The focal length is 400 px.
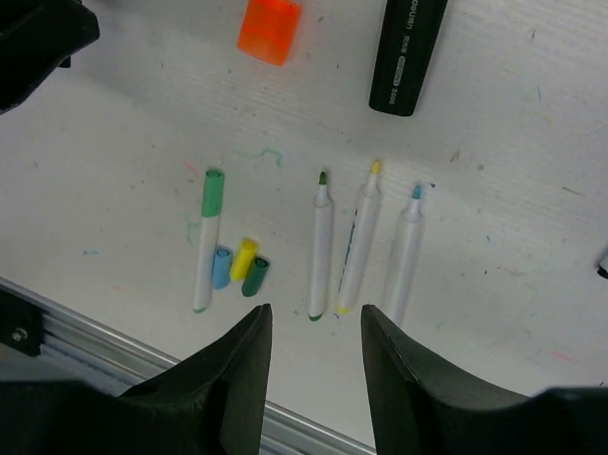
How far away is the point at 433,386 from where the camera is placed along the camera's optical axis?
0.230 ft

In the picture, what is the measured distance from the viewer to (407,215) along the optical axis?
9.14 inches

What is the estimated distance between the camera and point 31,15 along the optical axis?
0.543ft

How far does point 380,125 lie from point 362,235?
0.218 ft

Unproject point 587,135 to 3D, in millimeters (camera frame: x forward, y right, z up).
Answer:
(188, 140, 45)

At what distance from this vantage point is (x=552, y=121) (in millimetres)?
190

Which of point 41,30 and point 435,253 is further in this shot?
point 435,253

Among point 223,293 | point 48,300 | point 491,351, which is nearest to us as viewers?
point 491,351

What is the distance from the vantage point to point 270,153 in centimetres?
24.5

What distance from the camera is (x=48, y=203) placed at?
12.79 inches

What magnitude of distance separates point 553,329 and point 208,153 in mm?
247

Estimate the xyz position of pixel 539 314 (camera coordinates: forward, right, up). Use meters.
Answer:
(0.239, 0.147, -0.054)

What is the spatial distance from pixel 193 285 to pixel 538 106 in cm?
26.4

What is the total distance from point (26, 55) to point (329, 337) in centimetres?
24.6

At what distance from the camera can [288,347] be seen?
0.319 meters

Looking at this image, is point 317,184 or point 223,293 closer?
point 317,184

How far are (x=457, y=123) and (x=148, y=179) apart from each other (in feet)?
0.678

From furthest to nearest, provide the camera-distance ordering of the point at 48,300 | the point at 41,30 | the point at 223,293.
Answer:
the point at 48,300 → the point at 223,293 → the point at 41,30

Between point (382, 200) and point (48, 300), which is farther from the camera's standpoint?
point (48, 300)

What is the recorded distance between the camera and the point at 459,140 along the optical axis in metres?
0.208

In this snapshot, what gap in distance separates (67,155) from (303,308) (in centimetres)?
20.8

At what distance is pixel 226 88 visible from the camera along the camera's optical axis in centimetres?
23.4

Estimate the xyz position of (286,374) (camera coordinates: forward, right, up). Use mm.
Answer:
(335, -15, -125)
